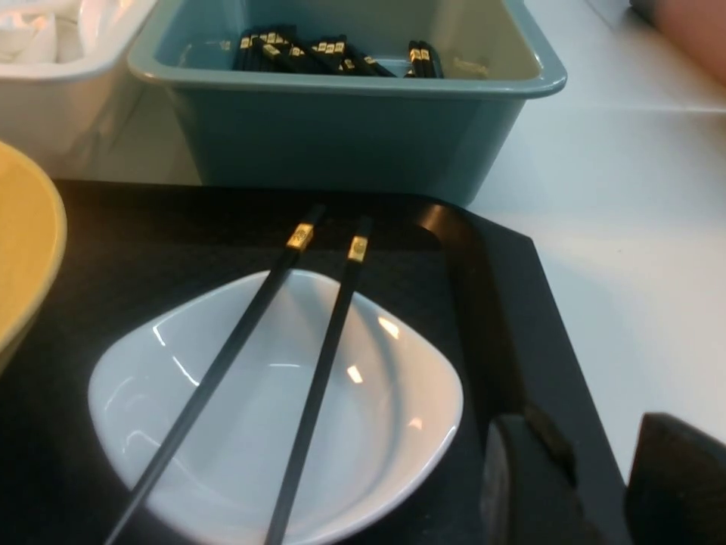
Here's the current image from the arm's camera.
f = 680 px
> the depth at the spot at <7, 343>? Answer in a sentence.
In this image, the depth of the spot at <7, 343> is roughly 0.21 m.
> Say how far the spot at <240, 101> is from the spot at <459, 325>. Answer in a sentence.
The 3D distance between the spot at <240, 101> and the spot at <459, 325> comes to 0.16 m.
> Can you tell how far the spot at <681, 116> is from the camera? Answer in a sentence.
The spot at <681, 116> is at a depth of 0.56 m.
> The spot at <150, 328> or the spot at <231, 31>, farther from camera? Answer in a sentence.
Comparing the spot at <150, 328> with the spot at <231, 31>, the object at greater depth is the spot at <231, 31>.
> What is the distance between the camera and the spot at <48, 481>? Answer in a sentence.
The distance between the lens and the spot at <48, 481> is 0.26 m.
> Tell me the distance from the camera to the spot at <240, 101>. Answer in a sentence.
The image puts the spot at <240, 101> at a depth of 0.36 m.
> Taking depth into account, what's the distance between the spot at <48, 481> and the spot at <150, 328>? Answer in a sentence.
The distance from the spot at <48, 481> to the spot at <150, 328> is 0.07 m.
